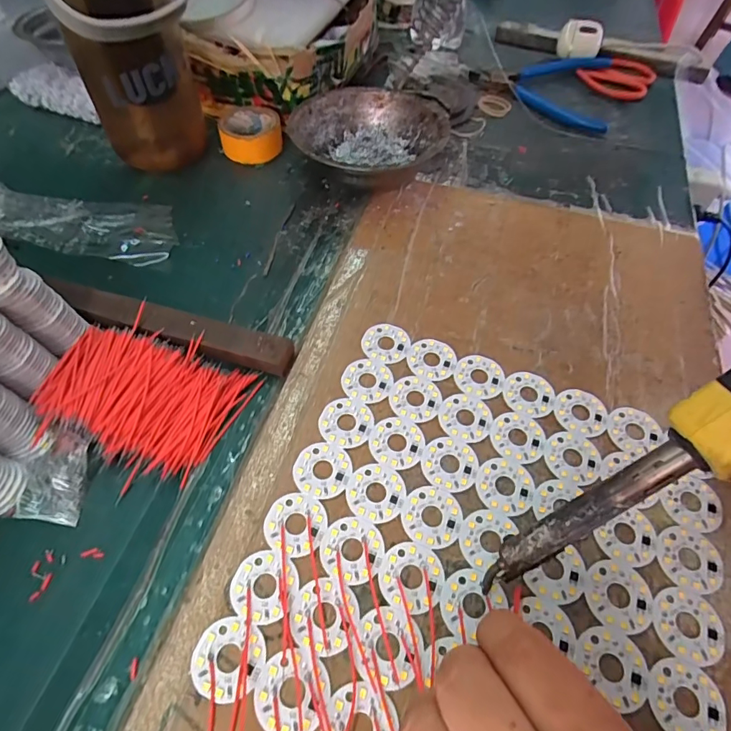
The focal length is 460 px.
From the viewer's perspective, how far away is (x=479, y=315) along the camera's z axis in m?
0.313

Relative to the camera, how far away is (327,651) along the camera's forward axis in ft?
0.656

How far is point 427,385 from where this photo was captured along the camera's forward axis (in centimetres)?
27.7

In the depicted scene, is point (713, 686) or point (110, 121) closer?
point (713, 686)

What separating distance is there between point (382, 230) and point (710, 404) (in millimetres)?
250

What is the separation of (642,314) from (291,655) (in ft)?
0.982

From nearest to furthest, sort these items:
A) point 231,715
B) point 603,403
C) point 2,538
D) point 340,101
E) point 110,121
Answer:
point 231,715
point 2,538
point 603,403
point 110,121
point 340,101

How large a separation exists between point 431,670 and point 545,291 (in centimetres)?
24.8

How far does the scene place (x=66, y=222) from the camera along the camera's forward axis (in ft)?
1.151

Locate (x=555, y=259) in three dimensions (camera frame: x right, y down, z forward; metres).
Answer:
(0.143, -0.080, 0.346)

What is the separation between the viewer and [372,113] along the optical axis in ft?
1.375

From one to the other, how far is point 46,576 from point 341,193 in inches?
12.80

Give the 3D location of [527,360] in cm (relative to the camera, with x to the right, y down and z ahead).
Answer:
(10.3, -0.3, 29.2)

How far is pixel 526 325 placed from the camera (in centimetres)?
30.9

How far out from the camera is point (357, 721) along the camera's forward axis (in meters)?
0.187

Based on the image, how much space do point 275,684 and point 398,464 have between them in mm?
113

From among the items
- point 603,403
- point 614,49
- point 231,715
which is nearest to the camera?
point 231,715

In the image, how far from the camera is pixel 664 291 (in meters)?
0.330

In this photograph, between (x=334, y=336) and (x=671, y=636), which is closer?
(x=671, y=636)

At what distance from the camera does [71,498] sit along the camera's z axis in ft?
0.769

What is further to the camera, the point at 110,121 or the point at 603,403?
the point at 110,121

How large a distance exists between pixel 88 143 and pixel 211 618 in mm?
424

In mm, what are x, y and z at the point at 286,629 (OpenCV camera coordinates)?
(-35, 117, 204)
